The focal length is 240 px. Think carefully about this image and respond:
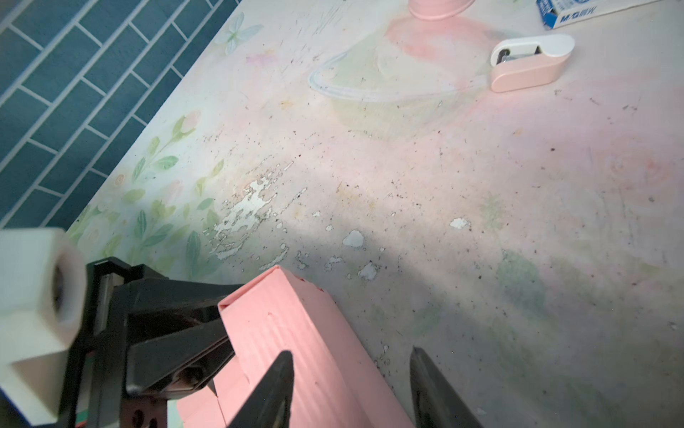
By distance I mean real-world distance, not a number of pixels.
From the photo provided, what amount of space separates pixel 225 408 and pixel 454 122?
35.6 cm

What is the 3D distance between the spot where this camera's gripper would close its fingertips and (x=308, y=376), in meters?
0.036

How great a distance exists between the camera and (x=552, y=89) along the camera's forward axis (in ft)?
0.797

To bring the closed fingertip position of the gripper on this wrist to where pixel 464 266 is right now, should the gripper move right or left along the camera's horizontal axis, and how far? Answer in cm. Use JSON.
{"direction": "right", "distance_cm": 10.3}

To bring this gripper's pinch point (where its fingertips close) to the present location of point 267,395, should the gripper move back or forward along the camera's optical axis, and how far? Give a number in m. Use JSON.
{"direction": "back", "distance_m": 0.023}

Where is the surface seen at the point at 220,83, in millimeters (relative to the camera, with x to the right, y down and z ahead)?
(-230, -237, 435)

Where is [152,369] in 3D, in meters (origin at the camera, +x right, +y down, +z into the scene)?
(-0.098, 0.067, 0.120)

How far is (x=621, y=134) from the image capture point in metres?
0.210

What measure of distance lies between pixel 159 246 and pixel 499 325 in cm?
41.4

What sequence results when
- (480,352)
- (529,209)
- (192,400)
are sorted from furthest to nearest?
(192,400) → (529,209) → (480,352)

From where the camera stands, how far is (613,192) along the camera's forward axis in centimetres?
19.7

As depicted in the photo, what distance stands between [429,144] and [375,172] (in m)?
0.064

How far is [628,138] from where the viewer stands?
207 millimetres

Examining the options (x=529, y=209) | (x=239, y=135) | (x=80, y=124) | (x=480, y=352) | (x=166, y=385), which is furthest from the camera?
(x=80, y=124)

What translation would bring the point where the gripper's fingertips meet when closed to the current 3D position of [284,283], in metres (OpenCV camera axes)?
(-0.034, -0.019, 0.041)

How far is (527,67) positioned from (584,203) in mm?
132

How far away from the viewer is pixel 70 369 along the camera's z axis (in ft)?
0.386

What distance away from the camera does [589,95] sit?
23.0 cm

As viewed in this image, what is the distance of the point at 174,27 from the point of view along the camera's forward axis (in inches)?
19.57

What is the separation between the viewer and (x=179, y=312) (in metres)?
0.145

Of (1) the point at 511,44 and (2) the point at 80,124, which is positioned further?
(2) the point at 80,124

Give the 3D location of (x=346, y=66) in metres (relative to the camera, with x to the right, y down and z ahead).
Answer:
(-0.002, -0.212, 0.347)

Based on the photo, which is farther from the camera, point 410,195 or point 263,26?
point 263,26

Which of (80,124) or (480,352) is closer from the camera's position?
(480,352)

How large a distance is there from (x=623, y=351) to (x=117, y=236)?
587mm

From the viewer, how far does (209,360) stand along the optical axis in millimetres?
161

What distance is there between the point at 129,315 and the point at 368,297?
170 millimetres
